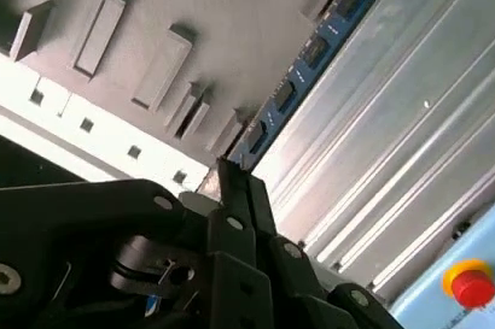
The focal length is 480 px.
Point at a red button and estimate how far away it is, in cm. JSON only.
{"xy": [473, 288], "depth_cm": 34.9}
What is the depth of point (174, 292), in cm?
11.7
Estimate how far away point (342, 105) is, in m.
0.34
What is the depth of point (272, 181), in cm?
37.0
